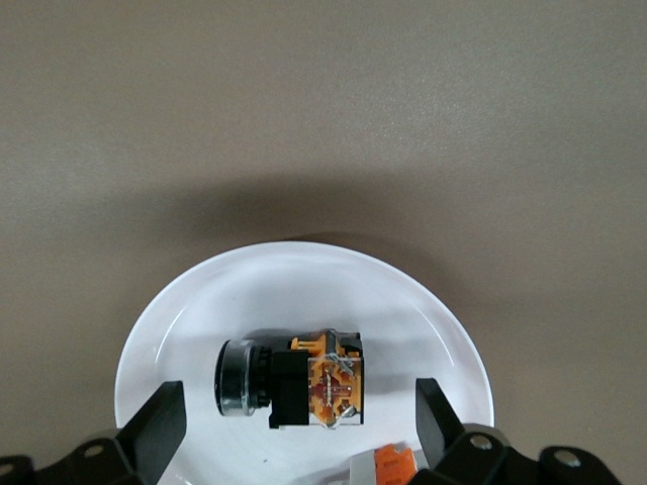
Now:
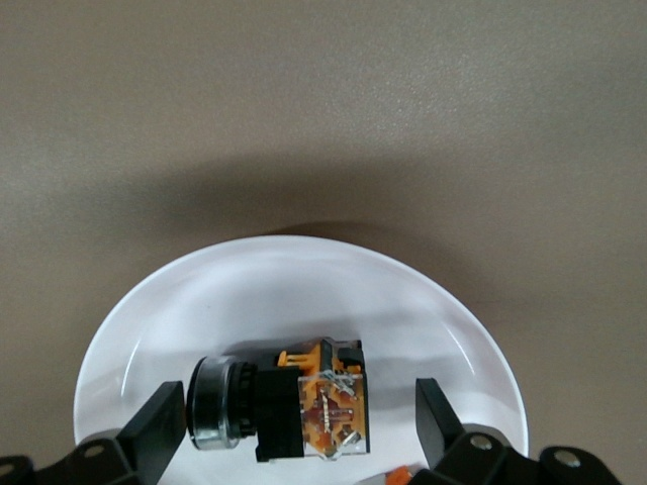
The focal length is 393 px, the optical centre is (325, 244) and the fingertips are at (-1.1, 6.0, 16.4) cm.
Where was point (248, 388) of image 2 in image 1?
[265, 366]
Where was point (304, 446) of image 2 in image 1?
[310, 416]
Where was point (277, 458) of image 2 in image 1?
[286, 425]
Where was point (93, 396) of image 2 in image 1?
[132, 374]
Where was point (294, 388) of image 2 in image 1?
[304, 367]
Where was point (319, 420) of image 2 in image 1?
[323, 395]
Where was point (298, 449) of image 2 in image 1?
[304, 418]
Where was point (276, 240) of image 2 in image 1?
[293, 245]
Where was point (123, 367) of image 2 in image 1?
[157, 349]
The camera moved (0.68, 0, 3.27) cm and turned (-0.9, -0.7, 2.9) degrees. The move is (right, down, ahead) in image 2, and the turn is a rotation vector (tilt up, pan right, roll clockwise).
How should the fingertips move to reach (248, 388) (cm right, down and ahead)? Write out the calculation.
Same point in image 1: (265, 366)
Lens distortion: small
Without the rotation = (265, 366) rotated by (0.9, 0.7, -2.9) degrees = (276, 362)
Shift in x = 276 − 248 = 28 px
Pixels from centre = 276 − 325 = -49 px
Depth = (focal length × move right − pixels from centre × move ahead) ÷ shift = (393 × 0.68 − (-49) × 3.27) ÷ 28 = (267.24 − (-160.23)) ÷ 28 = 427.47 ÷ 28 = 15.3 cm
Right of the camera = (x − centre x) × depth ÷ focal length = (248 − 325) × 15.3 ÷ 393 = -3.0 cm
Down from the camera = (y − centre y) × depth ÷ focal length = (388 − 244) × 15.3 ÷ 393 = 5.6 cm
From the fingertips = (right, down, depth) − fingertips = (-3.0, 5.6, 15.3) − (-1.1, 6.0, 16.4) = (-1.9, -0.4, -1.1) cm
Would the fingertips close on that exact spot? yes
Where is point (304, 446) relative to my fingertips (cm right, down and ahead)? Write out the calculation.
Same point in image 1: (310, 416)
Lens distortion: small
Without the rotation = (310, 416) rotated by (0.9, 0.7, -2.9) degrees = (323, 409)
Shift in y = 409 − 446 = -37 px
Pixels from centre = 409 − 244 = 165 px
Depth = (focal length × move down − pixels from centre × move ahead) ÷ shift = (393 × 0 − 165 × 3.27) ÷ (-37) = (0 − 539.55) ÷ (-37) = -539.55 ÷ (-37) = 14.6 cm
Right of the camera = (x − centre x) × depth ÷ focal length = (304 − 325) × 14.6 ÷ 393 = -0.8 cm
Down from the camera = (y − centre y) × depth ÷ focal length = (446 − 244) × 14.6 ÷ 393 = 7.5 cm
From the fingertips = (right, down, depth) − fingertips = (-0.8, 7.5, 14.6) − (-1.1, 6.0, 16.4) = (0.3, 1.5, -1.8) cm
Would the fingertips close on that exact spot? maybe
